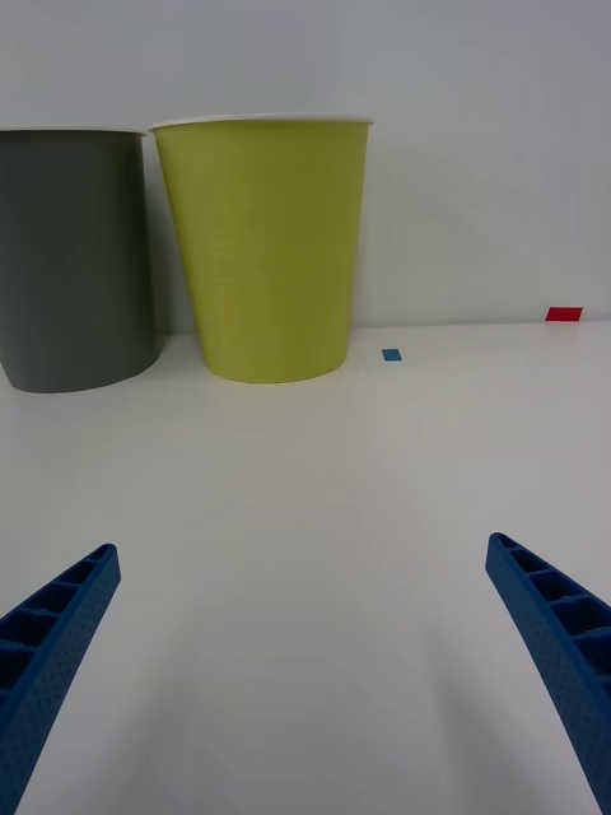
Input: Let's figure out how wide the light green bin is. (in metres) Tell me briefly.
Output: Roughly 0.172m.
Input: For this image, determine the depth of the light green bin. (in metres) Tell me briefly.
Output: Somewhere near 0.433m.
